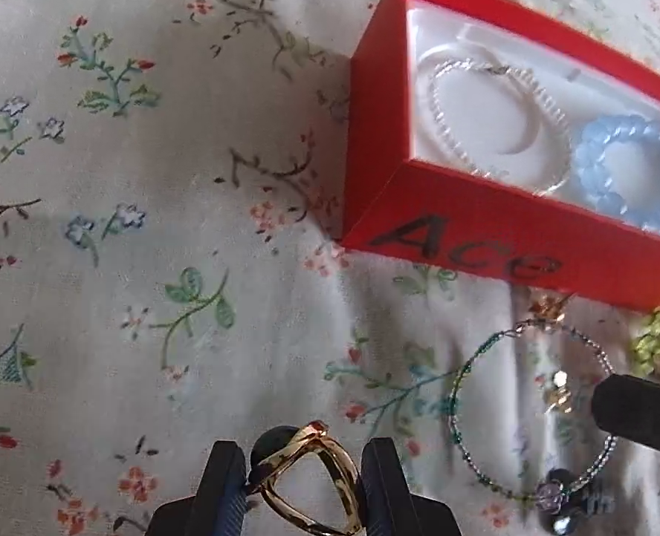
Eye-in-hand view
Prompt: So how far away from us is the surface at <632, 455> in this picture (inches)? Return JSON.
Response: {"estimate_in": 7.6}

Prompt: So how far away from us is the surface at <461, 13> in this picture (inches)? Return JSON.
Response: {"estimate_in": 7.7}

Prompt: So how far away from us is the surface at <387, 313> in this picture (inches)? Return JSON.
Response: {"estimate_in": 7.2}

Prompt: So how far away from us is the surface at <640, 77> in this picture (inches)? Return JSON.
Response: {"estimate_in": 8.3}

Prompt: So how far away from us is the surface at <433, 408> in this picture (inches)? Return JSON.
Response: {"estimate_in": 6.9}

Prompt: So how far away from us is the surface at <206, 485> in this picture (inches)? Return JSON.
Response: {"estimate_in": 3.8}

